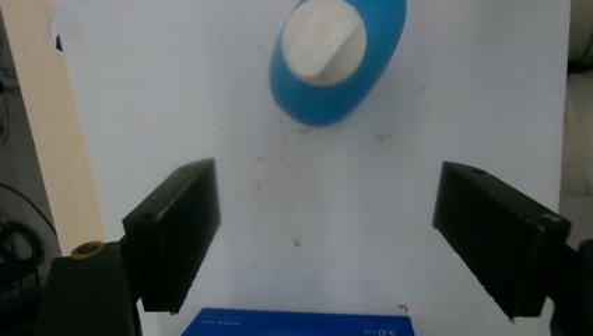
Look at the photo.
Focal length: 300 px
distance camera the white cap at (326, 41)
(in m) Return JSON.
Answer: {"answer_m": 0.107}
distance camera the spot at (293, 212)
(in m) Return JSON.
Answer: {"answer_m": 0.329}
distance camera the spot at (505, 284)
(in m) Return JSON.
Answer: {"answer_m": 0.074}
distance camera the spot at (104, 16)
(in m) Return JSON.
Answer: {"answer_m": 0.324}
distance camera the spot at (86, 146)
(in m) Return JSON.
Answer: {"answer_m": 0.357}
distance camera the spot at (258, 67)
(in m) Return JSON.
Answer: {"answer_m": 0.308}
